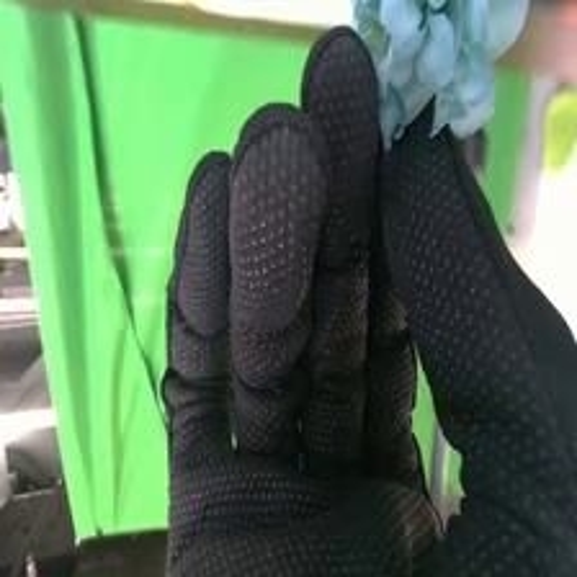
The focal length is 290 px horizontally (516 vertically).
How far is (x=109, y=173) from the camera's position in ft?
3.337

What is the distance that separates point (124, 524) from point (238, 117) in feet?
3.257

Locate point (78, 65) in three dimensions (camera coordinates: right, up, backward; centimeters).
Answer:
(-69.9, 40.9, -94.7)

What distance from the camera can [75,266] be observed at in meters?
1.047

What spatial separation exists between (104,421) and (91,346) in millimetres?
170

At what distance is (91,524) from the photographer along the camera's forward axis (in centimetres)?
113.7

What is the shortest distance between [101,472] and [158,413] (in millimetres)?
259

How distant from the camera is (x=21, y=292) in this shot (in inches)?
110.83

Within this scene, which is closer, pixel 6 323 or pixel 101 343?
pixel 101 343

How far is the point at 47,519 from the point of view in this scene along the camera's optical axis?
2.126 meters

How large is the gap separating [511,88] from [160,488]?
1.691 metres

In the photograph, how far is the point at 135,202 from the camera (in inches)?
41.14

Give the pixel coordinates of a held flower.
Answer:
[444,52]

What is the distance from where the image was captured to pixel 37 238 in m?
0.998

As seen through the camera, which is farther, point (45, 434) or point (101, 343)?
point (45, 434)

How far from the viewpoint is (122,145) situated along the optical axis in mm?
1011

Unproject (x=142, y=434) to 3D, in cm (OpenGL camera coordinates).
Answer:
(-57.0, -31.9, -111.2)
